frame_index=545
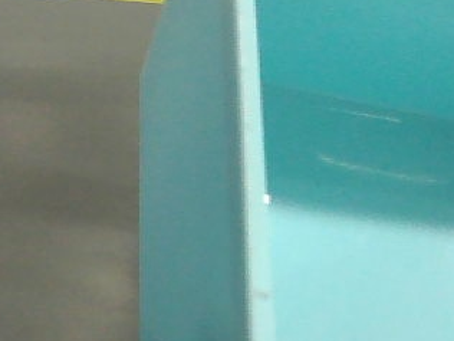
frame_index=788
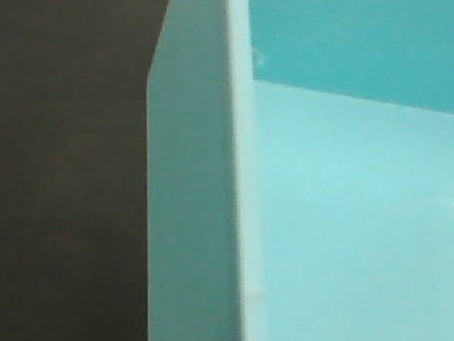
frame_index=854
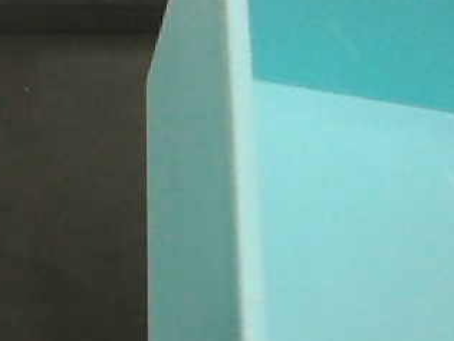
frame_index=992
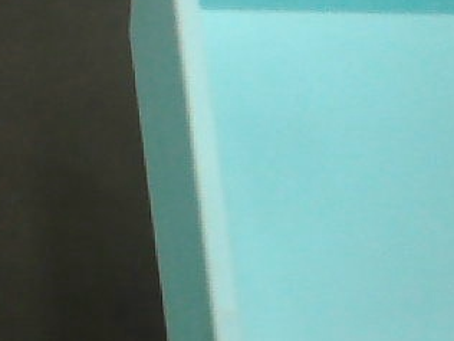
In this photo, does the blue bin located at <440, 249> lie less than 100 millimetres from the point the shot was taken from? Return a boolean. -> False
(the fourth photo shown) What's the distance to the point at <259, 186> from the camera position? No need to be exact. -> About 230 millimetres.
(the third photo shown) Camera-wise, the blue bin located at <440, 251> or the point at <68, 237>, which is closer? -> The blue bin located at <440, 251>.
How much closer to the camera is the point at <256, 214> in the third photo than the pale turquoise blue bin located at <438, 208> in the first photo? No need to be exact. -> 138 millimetres.
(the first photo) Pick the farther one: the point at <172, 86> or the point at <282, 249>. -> The point at <282, 249>.
